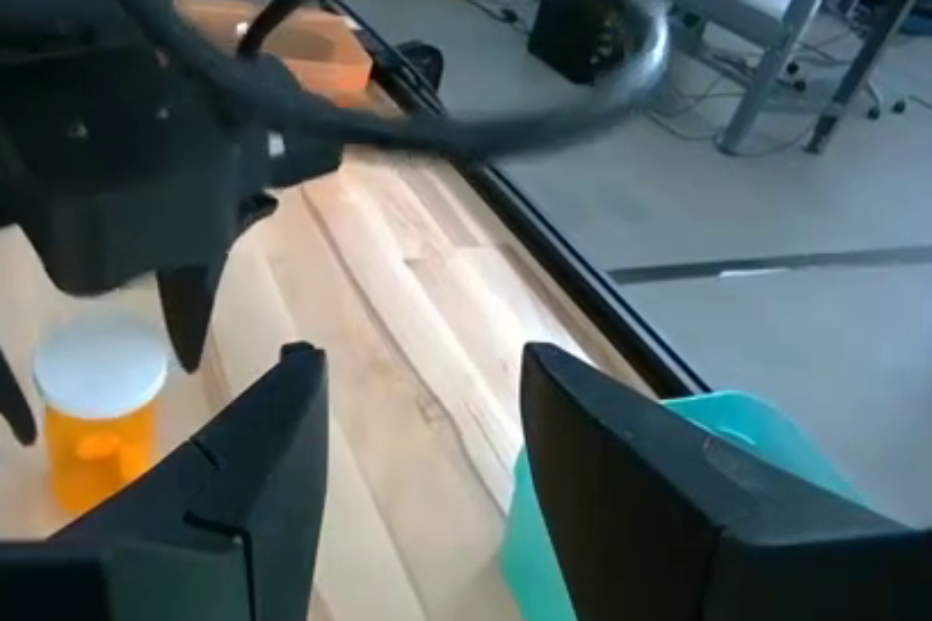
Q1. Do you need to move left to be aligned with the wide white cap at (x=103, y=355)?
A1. yes

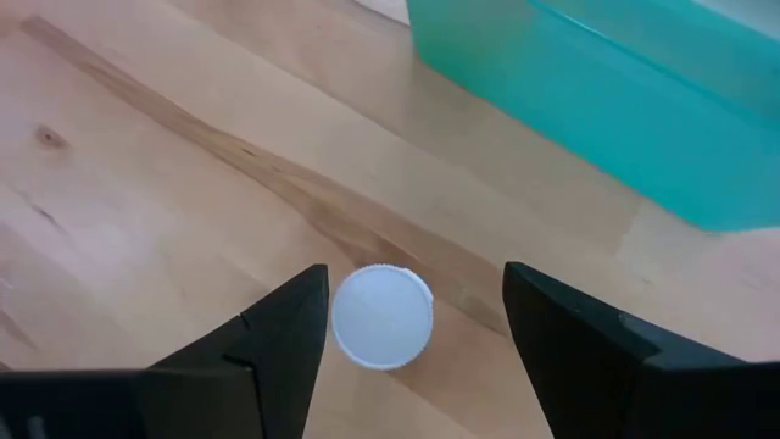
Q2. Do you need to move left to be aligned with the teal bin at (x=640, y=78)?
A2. no

